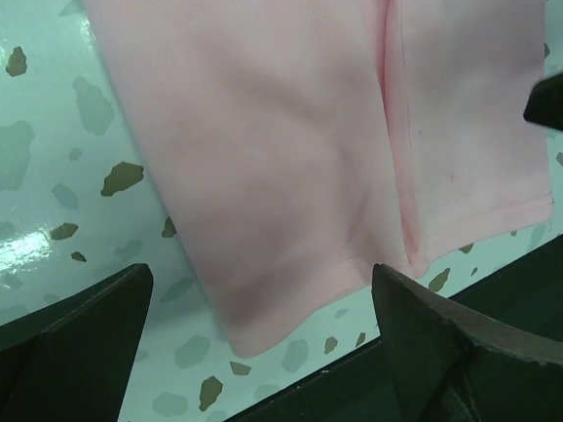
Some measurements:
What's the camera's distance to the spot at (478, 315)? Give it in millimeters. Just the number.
95
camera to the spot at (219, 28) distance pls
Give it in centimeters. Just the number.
15.5
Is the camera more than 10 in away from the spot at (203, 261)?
no
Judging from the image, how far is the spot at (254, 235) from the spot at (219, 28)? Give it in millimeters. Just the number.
93
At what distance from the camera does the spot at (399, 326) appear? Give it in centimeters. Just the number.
11.6
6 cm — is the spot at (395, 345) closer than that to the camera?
no
